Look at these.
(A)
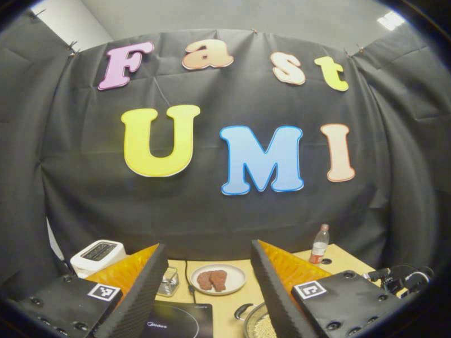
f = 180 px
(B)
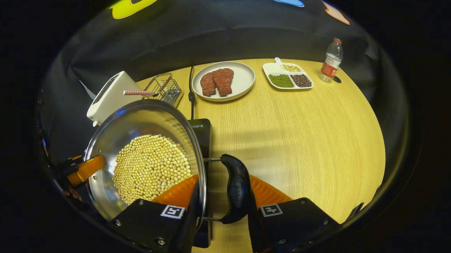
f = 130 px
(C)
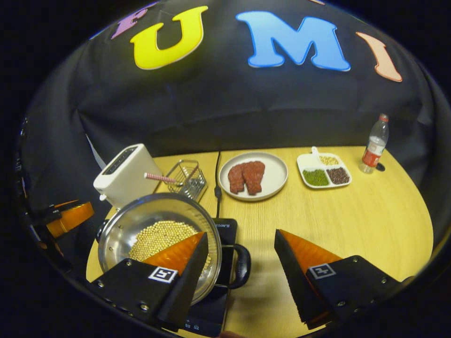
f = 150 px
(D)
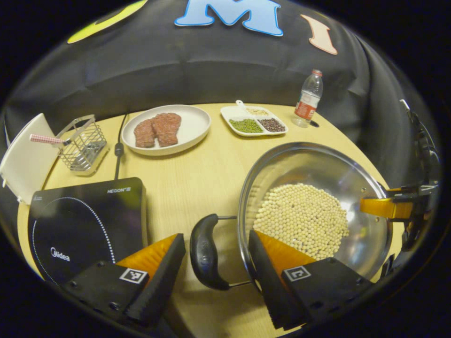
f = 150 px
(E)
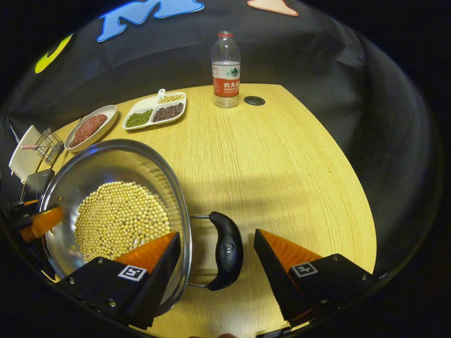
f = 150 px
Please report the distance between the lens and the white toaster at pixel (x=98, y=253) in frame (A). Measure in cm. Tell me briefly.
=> Somewhere near 44.9 centimeters.
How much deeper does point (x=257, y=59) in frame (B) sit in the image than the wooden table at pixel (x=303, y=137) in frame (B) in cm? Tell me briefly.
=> Just about 19.3 centimeters.
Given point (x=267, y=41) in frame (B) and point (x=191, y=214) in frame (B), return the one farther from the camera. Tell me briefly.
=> It would be point (x=267, y=41) in frame (B).
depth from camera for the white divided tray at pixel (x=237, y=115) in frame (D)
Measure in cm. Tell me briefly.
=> 39.1 centimeters or so.
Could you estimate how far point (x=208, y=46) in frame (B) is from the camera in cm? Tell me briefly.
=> Roughly 39.8 centimeters from the viewpoint.
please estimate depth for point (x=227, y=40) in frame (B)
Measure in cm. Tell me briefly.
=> Estimated at 36.9 centimeters.
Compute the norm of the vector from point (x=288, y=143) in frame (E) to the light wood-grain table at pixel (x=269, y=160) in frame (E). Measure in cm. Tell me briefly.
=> About 6.5 centimeters.
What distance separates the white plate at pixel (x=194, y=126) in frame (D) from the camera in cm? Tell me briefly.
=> It's about 34.3 centimeters away.
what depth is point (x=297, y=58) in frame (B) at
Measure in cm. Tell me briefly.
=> It's about 41.4 centimeters away.
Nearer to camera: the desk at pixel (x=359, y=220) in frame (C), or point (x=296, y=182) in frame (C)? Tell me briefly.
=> The nearer one is the desk at pixel (x=359, y=220) in frame (C).
